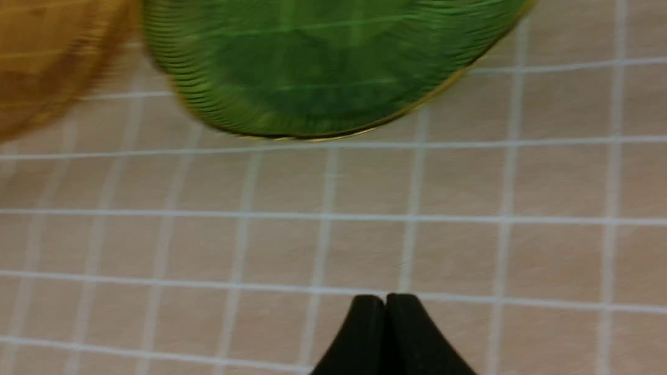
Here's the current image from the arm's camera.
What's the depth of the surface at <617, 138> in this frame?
27.2 cm from the camera.
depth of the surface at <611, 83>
28.1 cm from the camera.
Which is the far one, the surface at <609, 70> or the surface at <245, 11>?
The surface at <245, 11> lies farther out.
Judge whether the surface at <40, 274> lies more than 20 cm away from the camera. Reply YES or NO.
YES
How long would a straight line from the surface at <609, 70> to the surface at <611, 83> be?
Best guess: 0.7 cm.
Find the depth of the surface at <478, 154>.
I'd say 28.6 cm.
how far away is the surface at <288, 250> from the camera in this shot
Somewhere near 29.8 cm.
